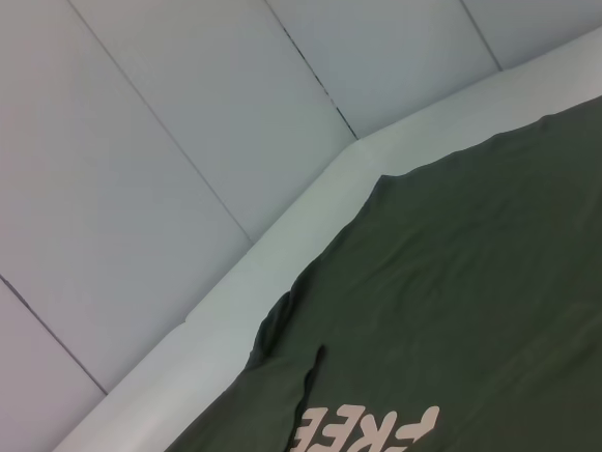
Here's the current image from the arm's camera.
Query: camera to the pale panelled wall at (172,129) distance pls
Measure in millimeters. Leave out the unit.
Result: 1185
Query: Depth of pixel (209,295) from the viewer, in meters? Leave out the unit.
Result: 1.109
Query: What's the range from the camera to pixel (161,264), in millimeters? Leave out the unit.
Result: 1116
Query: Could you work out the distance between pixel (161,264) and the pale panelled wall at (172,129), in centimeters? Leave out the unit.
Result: 26.1
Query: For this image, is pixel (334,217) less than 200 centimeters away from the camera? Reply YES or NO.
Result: YES
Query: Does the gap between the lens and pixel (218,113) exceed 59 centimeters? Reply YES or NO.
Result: YES
